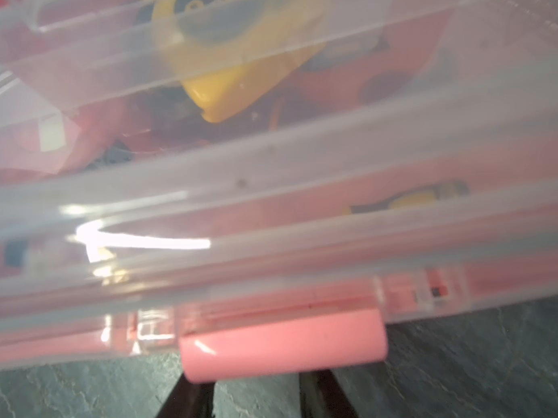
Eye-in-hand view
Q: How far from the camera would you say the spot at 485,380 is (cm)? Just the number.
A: 12.9
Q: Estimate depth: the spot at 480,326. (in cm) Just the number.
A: 13.5
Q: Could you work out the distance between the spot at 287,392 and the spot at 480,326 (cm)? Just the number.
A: 9.4
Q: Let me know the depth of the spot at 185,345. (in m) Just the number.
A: 0.062
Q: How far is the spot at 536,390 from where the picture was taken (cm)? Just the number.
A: 12.7
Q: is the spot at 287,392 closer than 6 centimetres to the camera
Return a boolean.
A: false
